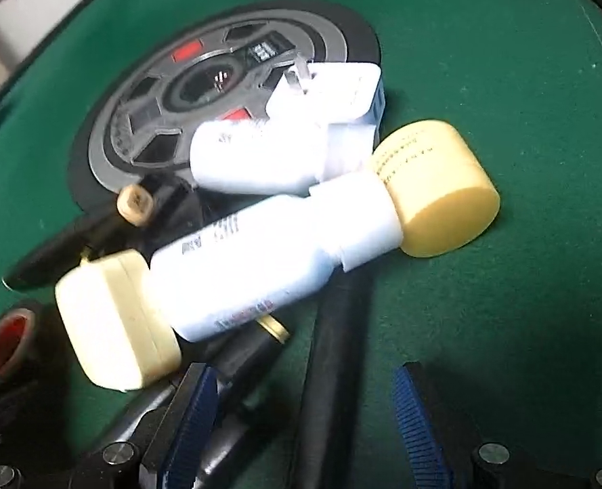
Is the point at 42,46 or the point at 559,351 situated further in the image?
the point at 42,46

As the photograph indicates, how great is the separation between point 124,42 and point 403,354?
0.403 m

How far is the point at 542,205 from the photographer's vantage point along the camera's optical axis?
0.151 metres

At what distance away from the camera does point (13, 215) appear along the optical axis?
0.263 metres

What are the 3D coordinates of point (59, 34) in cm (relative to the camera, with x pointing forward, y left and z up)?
(50.3, 36.7, 32.8)

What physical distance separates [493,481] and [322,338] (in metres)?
0.081

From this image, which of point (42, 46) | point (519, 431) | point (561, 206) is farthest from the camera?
point (42, 46)

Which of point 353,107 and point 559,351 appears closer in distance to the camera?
point 559,351

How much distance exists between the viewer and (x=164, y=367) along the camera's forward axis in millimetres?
130

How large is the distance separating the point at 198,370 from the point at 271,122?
11.1 cm

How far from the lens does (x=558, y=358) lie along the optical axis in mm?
119

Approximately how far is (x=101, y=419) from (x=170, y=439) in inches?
4.12

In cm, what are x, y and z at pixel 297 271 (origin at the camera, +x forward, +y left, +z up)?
(12.8, 0.1, -0.8)

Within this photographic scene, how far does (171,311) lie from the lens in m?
0.127

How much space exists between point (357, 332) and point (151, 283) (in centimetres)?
7.2

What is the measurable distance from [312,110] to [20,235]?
0.219 m

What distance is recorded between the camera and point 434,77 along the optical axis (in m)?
0.208

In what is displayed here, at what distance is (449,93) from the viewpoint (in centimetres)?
19.9

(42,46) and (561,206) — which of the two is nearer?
(561,206)

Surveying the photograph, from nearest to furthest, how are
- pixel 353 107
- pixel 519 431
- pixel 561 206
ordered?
pixel 519 431
pixel 561 206
pixel 353 107

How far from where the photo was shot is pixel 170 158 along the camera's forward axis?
229 millimetres

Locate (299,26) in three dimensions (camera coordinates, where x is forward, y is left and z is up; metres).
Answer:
(0.274, 0.001, 0.159)

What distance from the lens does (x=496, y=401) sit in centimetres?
11.9
